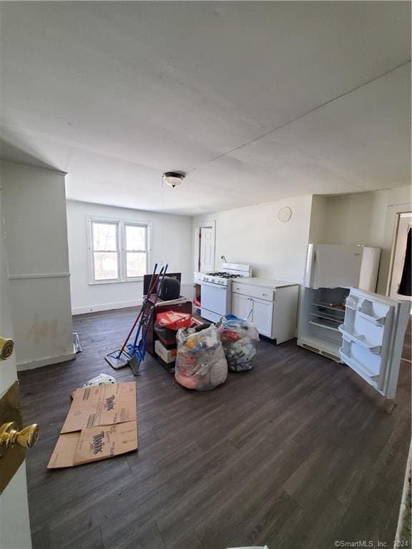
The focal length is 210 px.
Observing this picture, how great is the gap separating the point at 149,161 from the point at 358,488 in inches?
119

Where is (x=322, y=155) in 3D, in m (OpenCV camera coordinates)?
(1.02, -1.05, 1.87)

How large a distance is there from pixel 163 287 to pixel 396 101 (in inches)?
107

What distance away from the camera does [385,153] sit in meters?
1.80

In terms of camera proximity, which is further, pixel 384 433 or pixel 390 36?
pixel 384 433

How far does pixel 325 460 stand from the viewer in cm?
148

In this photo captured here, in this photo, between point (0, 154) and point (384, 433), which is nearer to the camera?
point (384, 433)

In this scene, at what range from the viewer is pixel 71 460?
142cm

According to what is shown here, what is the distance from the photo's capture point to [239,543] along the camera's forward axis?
1.05 metres

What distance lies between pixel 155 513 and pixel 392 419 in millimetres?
2028

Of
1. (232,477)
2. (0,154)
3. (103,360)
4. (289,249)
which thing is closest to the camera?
(232,477)

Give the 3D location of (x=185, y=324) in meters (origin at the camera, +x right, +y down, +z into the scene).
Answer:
(-0.24, 0.59, 2.51)

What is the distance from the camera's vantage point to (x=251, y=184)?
2777mm

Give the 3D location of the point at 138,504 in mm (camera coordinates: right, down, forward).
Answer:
(-381, 1298, 1201)

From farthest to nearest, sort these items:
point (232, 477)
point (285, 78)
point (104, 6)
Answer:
point (232, 477)
point (285, 78)
point (104, 6)

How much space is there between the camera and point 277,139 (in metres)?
1.63

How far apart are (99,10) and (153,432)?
2.36 metres

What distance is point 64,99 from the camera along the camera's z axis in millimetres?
1254

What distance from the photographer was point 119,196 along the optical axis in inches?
142

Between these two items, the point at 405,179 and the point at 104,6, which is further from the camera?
the point at 405,179

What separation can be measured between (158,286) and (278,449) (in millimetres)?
2065

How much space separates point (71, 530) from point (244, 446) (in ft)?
3.56

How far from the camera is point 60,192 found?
8.16ft
